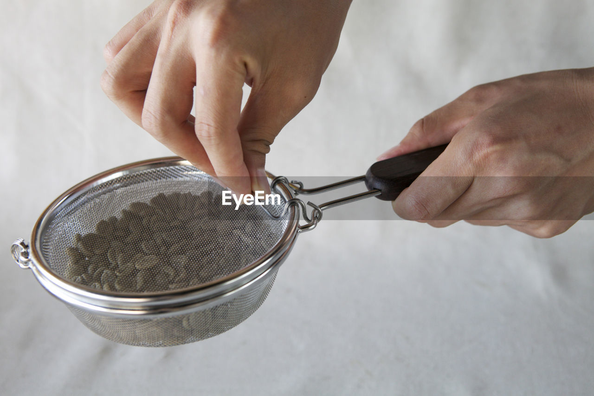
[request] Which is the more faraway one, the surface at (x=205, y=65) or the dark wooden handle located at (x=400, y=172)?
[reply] the dark wooden handle located at (x=400, y=172)
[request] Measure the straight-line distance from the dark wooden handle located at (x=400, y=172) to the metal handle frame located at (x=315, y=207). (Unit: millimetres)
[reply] ~57 millimetres
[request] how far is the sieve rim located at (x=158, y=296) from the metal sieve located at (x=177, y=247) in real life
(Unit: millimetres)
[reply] ~63 millimetres
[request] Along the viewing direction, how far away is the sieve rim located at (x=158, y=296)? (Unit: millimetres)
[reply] ~285 millimetres
